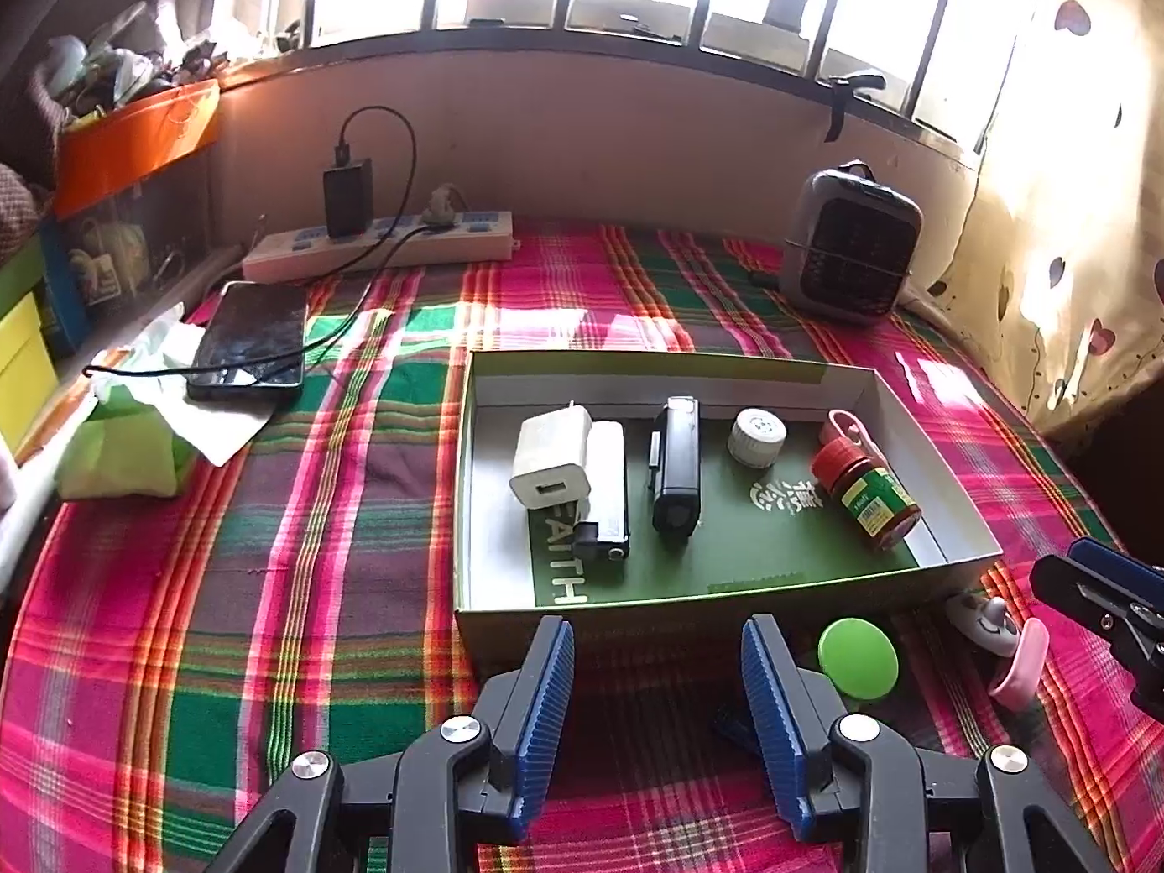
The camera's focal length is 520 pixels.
The real width of the white cap at (759, 436) is roughly 2.7 centimeters.
The z-distance from the camera to the white charger is 21.1 centimeters.
Along the camera's viewing axis, the white cap at (759, 436) is 25.6 centimeters out.
